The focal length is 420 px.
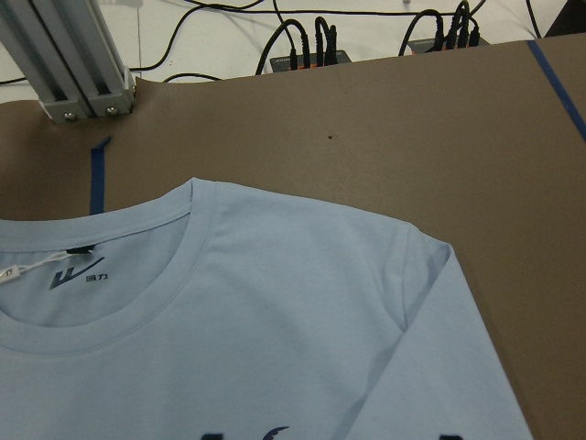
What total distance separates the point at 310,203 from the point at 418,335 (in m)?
0.120

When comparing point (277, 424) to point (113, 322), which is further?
point (113, 322)

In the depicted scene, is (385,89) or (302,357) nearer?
(302,357)

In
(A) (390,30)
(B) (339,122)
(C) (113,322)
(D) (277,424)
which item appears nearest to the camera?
(D) (277,424)

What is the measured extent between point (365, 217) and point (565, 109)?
214 millimetres

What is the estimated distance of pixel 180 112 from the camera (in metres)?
0.358

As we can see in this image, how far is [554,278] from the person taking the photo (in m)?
0.299

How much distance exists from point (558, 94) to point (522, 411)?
27.5 centimetres

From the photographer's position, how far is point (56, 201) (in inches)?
12.49

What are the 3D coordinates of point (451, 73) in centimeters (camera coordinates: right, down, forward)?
(14.4, -13.2, 38.7)

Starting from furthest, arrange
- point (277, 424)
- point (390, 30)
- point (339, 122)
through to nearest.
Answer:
point (390, 30)
point (339, 122)
point (277, 424)

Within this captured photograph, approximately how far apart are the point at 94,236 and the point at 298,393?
17.9 cm

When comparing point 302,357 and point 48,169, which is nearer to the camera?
point 302,357

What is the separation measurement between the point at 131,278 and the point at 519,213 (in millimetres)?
289

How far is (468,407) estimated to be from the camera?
0.259 meters

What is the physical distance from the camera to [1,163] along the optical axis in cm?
33.1

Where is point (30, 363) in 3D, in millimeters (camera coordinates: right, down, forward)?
(-165, 91, 264)

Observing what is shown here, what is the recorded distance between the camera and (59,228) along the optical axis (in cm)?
30.7

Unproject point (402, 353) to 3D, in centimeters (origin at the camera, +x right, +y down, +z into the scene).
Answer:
(7.0, 8.7, 27.3)

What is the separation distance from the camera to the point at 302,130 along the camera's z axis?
0.353 metres

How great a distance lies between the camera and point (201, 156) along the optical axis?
0.339 m

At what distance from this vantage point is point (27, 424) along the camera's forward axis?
24.9 cm

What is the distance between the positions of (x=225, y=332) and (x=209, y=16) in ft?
1.514
